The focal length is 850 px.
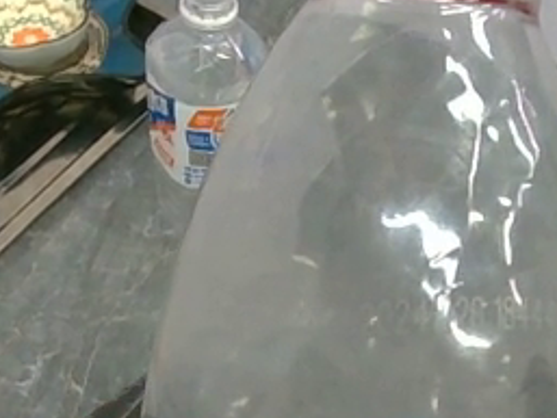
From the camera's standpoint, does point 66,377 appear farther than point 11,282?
No

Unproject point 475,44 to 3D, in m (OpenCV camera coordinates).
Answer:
(0.022, -0.018, 0.092)

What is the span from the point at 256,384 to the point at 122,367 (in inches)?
18.12

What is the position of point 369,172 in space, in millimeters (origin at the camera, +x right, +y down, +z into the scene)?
(10, -4, 89)

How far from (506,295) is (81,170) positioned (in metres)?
0.56

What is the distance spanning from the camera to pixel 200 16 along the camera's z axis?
469 mm

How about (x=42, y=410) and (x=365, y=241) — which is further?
(x=42, y=410)

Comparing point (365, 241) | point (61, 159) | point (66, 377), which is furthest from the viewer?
point (61, 159)

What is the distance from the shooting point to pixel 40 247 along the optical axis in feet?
1.93

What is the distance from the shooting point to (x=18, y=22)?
669mm

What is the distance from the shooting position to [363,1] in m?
0.09

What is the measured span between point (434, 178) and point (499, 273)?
0.01 metres

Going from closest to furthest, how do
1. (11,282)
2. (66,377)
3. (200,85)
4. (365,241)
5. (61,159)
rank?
1. (365,241)
2. (200,85)
3. (66,377)
4. (11,282)
5. (61,159)

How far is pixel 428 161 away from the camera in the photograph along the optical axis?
8.9 cm

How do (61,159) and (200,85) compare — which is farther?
(61,159)

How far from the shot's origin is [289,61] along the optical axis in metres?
0.10

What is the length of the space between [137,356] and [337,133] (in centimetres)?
47.1

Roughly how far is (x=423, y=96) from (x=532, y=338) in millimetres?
30

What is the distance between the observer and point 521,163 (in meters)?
0.09

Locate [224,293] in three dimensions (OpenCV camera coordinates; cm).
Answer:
(-0.6, 0.9, 9.5)

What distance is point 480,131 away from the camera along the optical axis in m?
0.09

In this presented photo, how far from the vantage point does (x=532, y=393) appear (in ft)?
0.30

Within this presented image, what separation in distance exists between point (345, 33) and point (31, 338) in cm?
49.0
